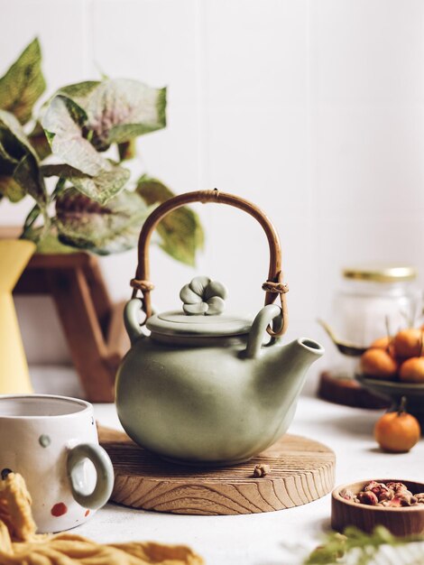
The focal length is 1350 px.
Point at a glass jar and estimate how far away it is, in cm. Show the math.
Pixel: (373, 306)
Edge pixels: (334, 348), (411, 267)
Apparent size = sqrt((411 - 334)**2 + (348 - 267)**2) = 112 px
Actual size ~ 12.0 cm
Depth = focal length * actual size / apparent size = 1350 * 12.0 / 112 = 144.6 cm
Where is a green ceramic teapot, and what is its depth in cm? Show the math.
Pixel: (210, 361)
Edge pixels: (207, 464), (213, 190)
Apparent size = sqrt((213 - 207)**2 + (464 - 190)**2) = 274 px
Actual size ~ 20.8 cm
Depth = focal length * actual size / apparent size = 1350 * 20.8 / 274 = 102.5 cm
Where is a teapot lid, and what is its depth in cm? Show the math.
Pixel: (200, 313)
Edge pixels: (149, 318), (252, 316)
Apparent size = sqrt((252 - 149)**2 + (318 - 316)**2) = 103 px
Actual size ~ 8.1 cm
Depth = focal length * actual size / apparent size = 1350 * 8.1 / 103 = 106.2 cm
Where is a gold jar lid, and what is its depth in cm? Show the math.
Pixel: (381, 273)
Edge pixels: (343, 273), (416, 273)
Apparent size = 416 - 343 = 73 px
Actual size ~ 7.7 cm
Depth = focal length * actual size / apparent size = 1350 * 7.7 / 73 = 142.4 cm
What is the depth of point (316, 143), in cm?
152.2
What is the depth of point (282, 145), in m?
1.521
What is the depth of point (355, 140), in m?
1.525
